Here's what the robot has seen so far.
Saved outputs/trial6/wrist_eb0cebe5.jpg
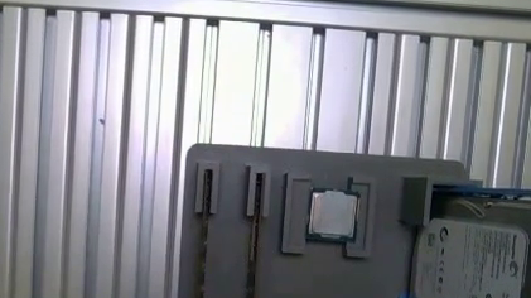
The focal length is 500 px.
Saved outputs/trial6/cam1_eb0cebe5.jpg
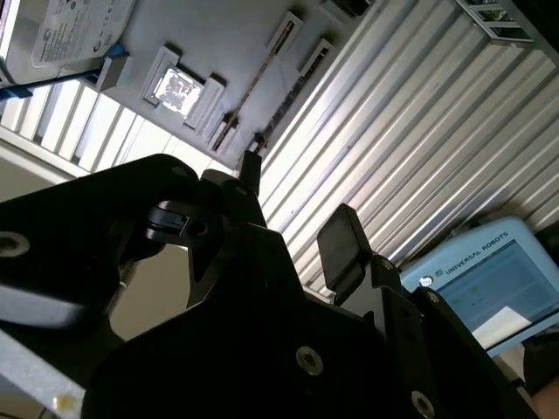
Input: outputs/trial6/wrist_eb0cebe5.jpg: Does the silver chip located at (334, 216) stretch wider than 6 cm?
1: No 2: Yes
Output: 1
